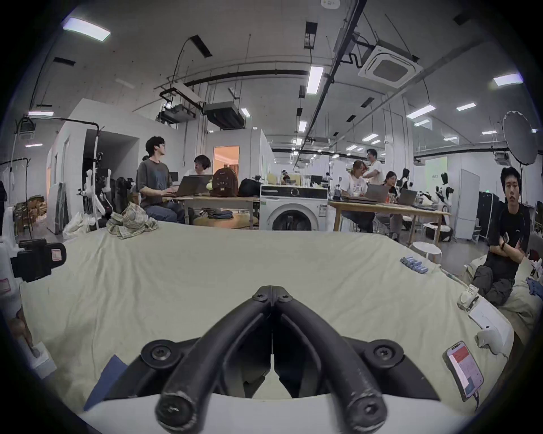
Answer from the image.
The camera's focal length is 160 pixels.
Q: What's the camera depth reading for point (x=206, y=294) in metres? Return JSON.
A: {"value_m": 0.36}
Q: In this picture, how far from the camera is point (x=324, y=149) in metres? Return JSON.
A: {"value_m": 7.46}
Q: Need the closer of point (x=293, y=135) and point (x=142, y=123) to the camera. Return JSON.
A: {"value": "point (x=142, y=123)"}
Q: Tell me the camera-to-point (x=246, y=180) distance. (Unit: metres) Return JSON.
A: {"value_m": 1.46}
